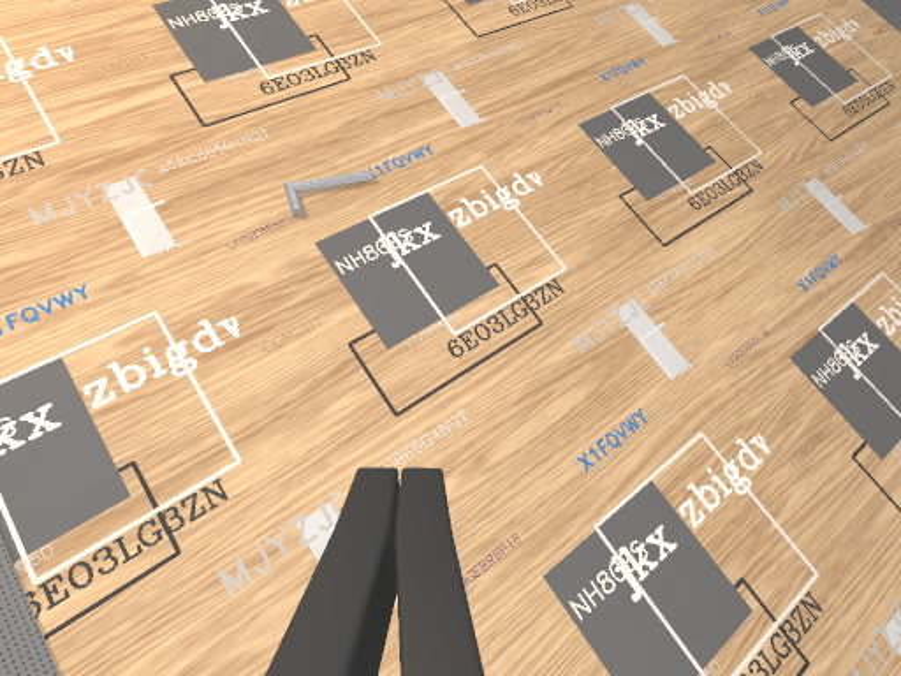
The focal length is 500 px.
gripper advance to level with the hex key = 9 inches
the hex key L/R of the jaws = left
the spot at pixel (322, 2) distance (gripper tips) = 15 inches
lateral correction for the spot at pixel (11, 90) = left
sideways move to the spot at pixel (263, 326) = 3 inches left
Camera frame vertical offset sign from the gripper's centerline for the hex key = up
